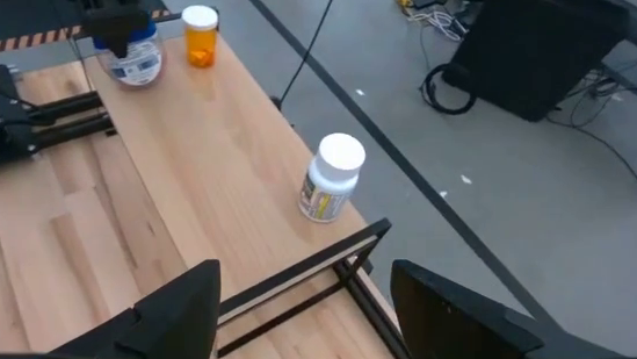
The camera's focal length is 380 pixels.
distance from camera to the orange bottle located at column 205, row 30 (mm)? 479
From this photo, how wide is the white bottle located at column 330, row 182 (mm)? 47
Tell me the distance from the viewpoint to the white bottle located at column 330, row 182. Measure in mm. 360
